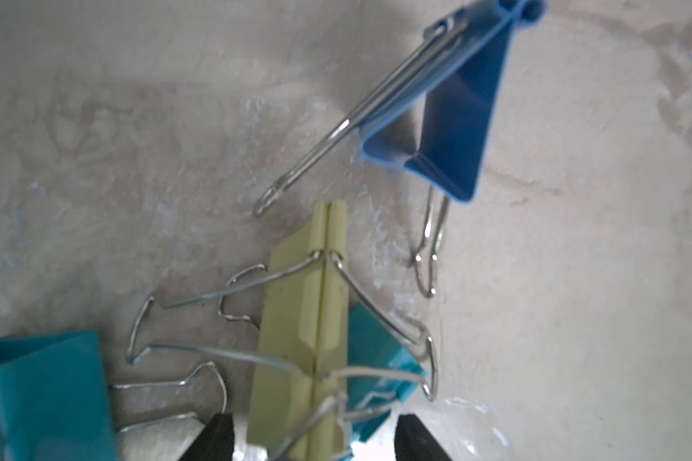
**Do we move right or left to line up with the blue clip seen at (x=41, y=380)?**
left

